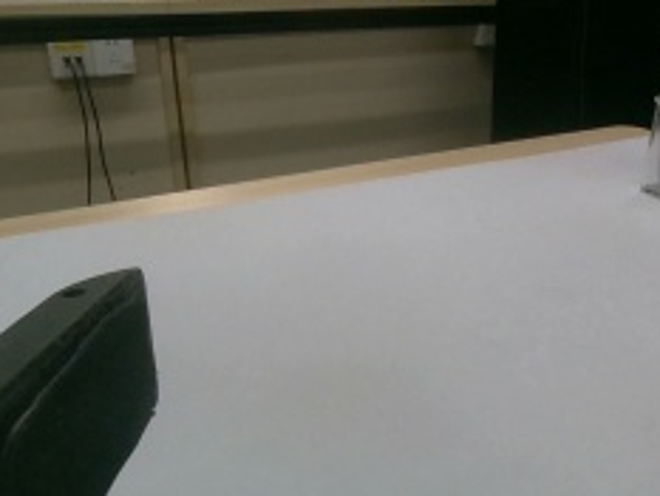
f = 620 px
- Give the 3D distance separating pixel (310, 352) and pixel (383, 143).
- 1.60 meters
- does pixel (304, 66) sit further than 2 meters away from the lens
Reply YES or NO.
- NO
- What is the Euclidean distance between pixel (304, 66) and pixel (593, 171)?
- 1.22 meters
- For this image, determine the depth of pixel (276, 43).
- 1.56 meters
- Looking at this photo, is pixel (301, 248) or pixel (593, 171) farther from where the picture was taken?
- pixel (593, 171)
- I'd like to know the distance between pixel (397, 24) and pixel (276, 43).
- 0.36 meters
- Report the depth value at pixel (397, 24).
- 1.33 meters
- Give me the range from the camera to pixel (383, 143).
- 1.83 meters
